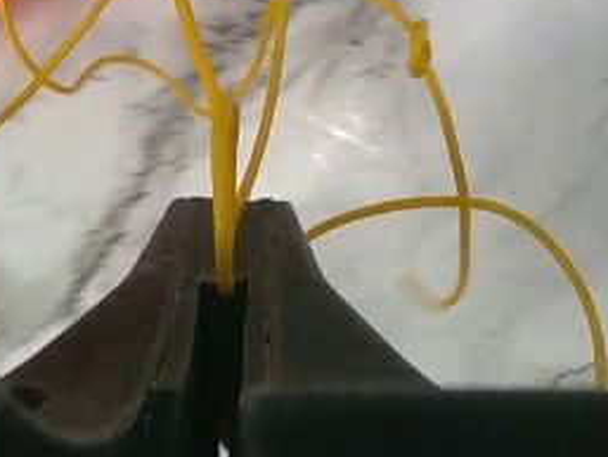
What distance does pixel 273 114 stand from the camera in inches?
9.12

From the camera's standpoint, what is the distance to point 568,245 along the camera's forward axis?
21.8 cm

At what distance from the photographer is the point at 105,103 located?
24.6 cm

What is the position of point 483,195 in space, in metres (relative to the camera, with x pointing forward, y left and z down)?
(0.222, -0.042, -0.008)

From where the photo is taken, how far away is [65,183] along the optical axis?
10.03 inches

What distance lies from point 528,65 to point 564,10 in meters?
0.01

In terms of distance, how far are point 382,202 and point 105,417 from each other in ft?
0.54

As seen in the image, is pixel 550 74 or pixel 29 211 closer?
pixel 550 74

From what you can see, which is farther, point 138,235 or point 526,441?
point 138,235

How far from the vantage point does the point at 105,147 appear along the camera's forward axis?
0.25m

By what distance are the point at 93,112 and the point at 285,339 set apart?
17.2 cm

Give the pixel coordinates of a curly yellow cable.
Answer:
(225, 36)

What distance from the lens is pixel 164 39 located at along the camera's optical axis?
0.24 metres

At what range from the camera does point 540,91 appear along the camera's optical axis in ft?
0.70

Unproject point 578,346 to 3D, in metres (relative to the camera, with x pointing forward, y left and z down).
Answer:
(0.223, -0.064, 0.027)

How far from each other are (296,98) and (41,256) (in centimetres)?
8.9

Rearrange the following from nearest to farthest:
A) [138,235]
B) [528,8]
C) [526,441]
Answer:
[526,441], [528,8], [138,235]

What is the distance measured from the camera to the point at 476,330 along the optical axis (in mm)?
229
